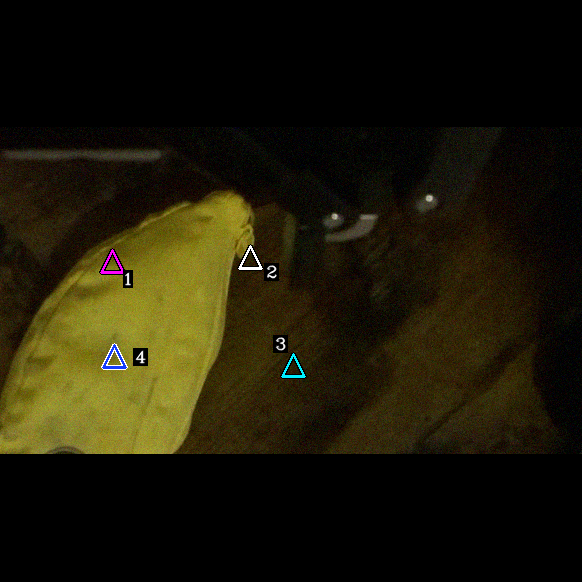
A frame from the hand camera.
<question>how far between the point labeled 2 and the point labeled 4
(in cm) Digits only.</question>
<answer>9.3</answer>
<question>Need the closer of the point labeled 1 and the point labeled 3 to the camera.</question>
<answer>point labeled 1</answer>
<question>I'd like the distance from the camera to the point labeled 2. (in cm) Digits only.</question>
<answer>26.8</answer>
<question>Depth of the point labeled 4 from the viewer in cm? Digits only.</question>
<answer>20.2</answer>
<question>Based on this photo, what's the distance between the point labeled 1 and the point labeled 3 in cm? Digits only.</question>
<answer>10.0</answer>
